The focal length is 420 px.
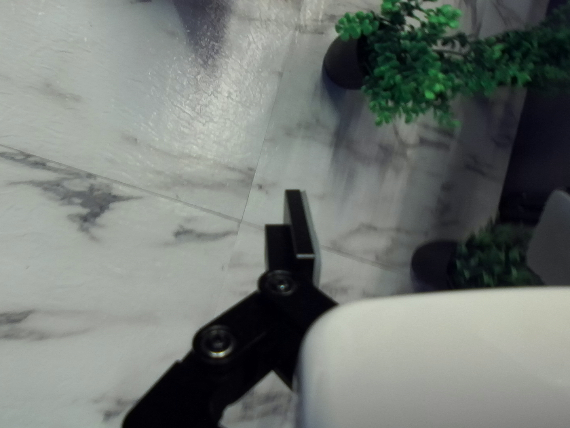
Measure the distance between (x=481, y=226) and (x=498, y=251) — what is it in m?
0.195

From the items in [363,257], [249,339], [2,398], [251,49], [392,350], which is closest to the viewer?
[392,350]

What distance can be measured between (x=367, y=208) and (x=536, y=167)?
0.341 m

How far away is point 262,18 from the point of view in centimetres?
42.6

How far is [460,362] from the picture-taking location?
7.5 cm

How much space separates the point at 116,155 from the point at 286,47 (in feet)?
0.710

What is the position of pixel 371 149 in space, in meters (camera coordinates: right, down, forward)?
(0.107, -0.080, 0.536)

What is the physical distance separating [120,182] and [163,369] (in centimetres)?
18.3

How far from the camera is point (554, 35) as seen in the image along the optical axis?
531 millimetres

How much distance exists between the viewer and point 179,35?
0.376 meters

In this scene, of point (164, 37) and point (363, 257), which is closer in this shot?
point (164, 37)

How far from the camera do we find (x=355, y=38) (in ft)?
1.303

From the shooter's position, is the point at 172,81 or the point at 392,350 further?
the point at 172,81

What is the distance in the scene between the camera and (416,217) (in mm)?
602

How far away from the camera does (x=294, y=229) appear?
14.1 cm

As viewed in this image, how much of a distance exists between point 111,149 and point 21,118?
71 mm

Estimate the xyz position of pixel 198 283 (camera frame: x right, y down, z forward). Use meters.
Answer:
(-0.086, 0.069, 0.410)

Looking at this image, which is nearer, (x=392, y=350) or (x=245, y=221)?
(x=392, y=350)

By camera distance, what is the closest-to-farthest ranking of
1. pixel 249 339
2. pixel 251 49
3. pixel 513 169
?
pixel 249 339 < pixel 251 49 < pixel 513 169

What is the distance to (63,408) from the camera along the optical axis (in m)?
0.344

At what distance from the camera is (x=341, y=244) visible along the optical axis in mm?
520

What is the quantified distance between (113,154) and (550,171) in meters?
0.651

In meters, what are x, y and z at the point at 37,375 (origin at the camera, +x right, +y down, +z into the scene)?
(-0.203, 0.133, 0.330)
